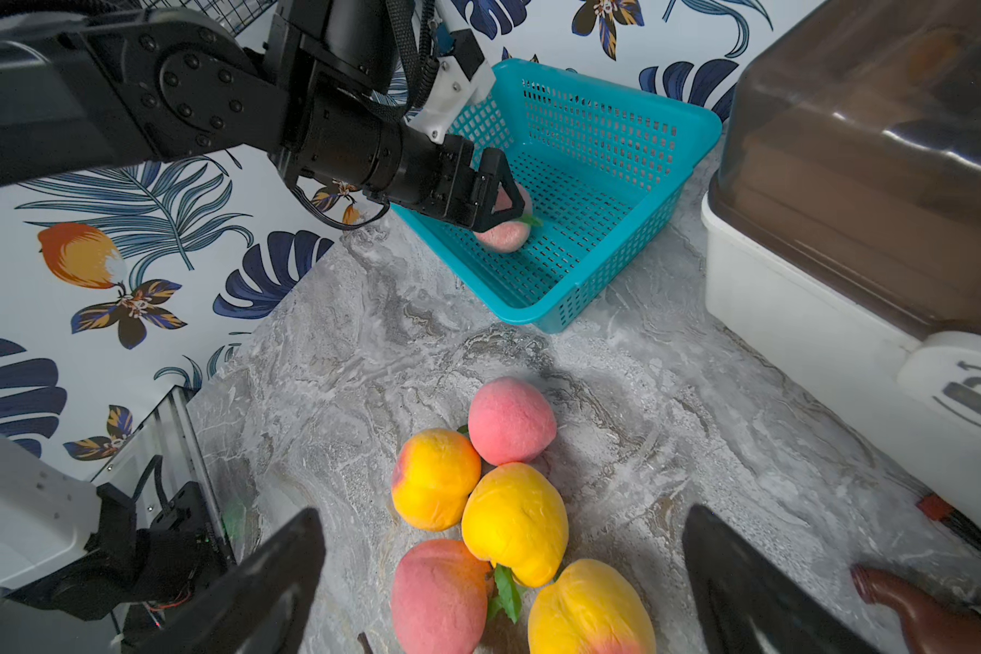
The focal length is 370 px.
(1) If this image were mirrored top-to-bottom, would the brown tap then be to the left or right of the green leaf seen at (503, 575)?
A. left
B. right
Solution: B.
(2) After mirroring the image left-to-right, would the green leaf sit to the right or left of the brown tap?
A. right
B. left
Solution: A.
